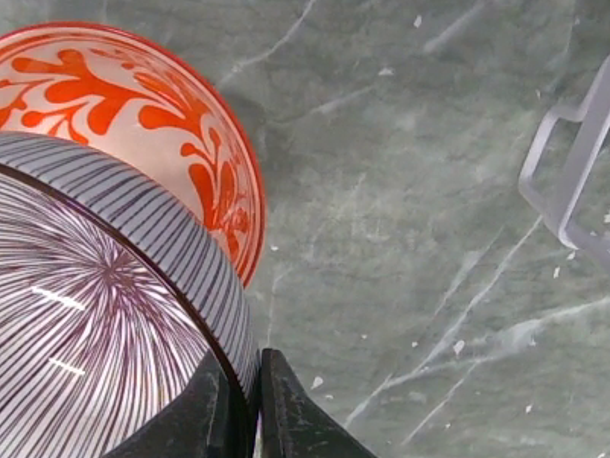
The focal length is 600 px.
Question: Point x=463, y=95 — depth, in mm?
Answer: I'd say 236 millimetres.

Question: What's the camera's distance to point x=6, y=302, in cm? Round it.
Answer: Looks like 17 centimetres.

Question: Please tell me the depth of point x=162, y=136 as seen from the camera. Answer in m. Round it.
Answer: Estimated at 0.22 metres.

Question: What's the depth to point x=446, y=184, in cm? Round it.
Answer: It's about 25 centimetres away.

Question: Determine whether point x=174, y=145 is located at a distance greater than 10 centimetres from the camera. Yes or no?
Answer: yes

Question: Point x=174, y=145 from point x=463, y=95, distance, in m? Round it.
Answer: Somewhere around 0.11 metres.

